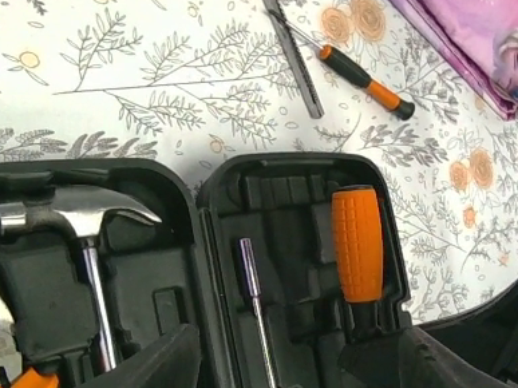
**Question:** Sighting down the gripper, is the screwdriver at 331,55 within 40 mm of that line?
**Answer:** no

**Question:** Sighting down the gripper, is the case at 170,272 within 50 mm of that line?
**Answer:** no

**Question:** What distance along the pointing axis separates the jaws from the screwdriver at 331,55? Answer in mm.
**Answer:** 277

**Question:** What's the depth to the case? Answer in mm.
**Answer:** 265

